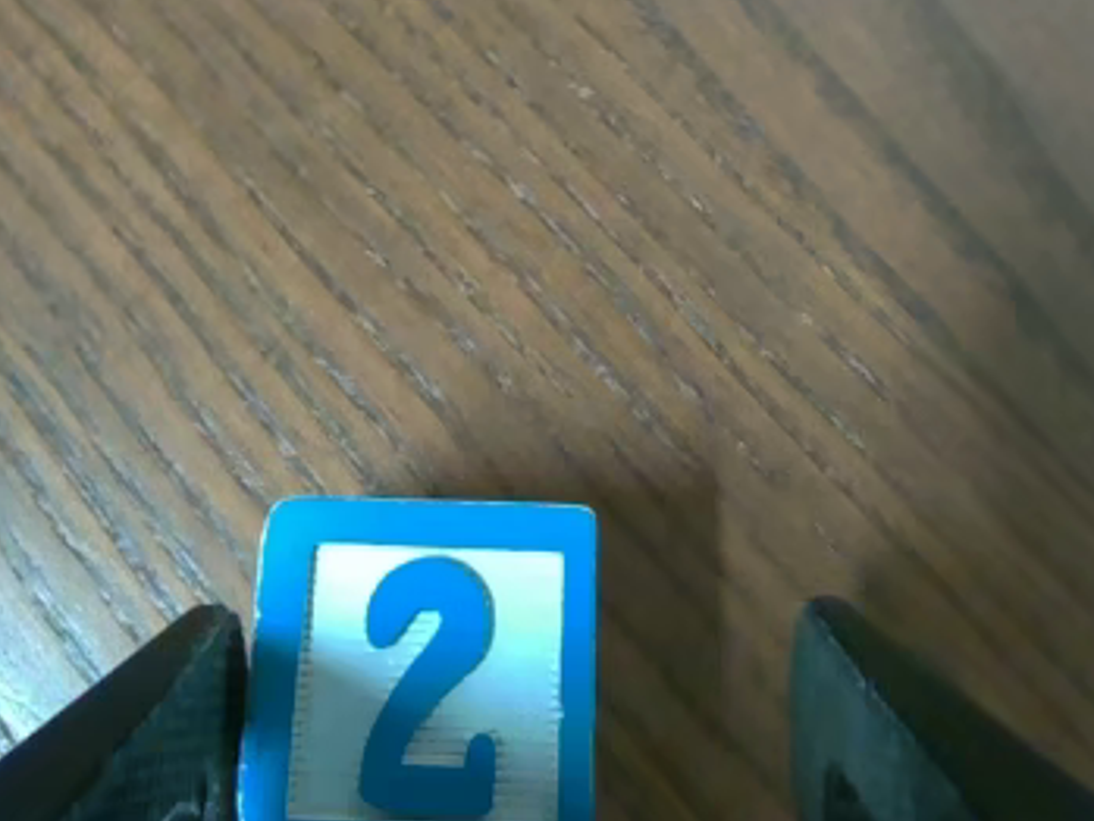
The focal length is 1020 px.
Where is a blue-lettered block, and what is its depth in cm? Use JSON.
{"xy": [421, 734], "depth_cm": 8.5}
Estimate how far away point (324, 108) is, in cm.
13.6
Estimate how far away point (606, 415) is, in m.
0.125
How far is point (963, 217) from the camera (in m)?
0.135
